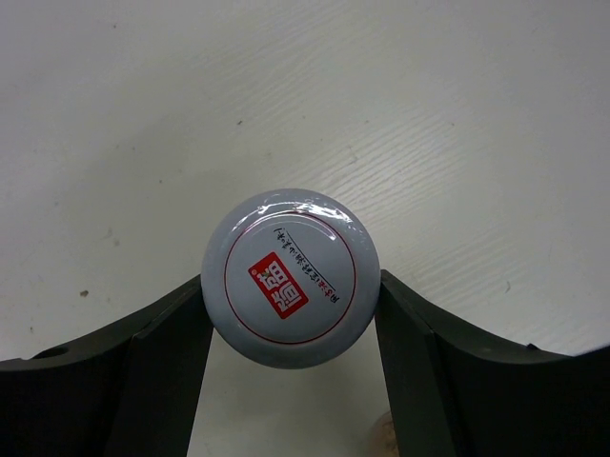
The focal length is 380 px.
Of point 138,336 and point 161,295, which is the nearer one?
point 138,336

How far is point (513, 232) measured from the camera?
0.704ft

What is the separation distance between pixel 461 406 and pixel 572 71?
0.783ft

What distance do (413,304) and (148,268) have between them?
17.7 centimetres

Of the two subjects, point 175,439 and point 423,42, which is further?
point 423,42

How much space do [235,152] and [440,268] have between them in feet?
0.460

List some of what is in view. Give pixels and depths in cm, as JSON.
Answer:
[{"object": "round cap", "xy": [286, 243], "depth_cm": 12.1}]

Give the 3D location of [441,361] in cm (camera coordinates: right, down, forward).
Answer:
(2.7, 2.6, 7.4)

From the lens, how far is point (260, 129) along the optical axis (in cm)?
23.0

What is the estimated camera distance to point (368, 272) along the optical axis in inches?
4.81

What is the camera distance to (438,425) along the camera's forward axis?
0.249 feet

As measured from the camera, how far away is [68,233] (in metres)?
0.233

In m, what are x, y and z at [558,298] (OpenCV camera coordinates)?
(0.142, 0.038, 0.210)

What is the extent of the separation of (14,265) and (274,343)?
0.209m

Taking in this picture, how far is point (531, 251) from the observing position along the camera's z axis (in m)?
0.213

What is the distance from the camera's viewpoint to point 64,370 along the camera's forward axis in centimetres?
5.6

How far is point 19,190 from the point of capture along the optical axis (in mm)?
237
